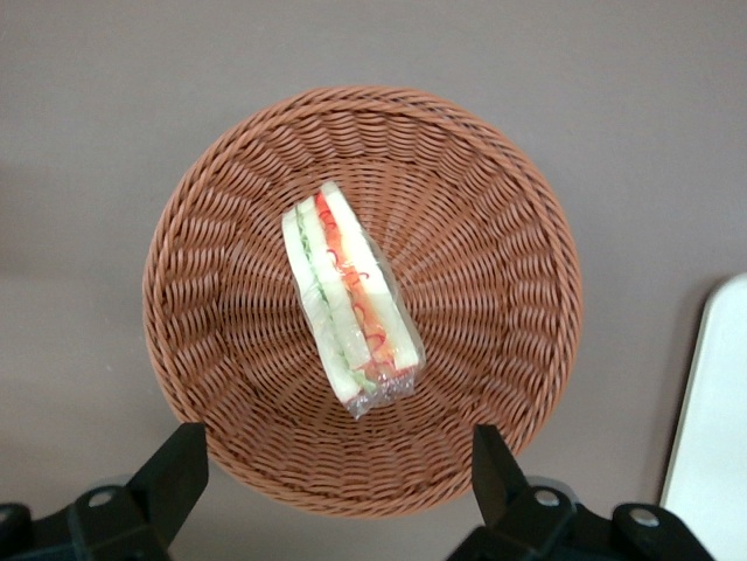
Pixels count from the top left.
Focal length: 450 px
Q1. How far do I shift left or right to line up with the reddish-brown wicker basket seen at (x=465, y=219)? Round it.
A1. 8 cm right

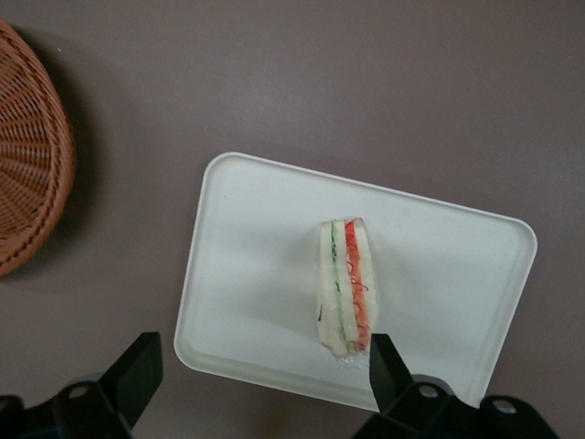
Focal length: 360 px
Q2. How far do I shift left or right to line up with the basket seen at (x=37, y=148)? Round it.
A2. 27 cm left

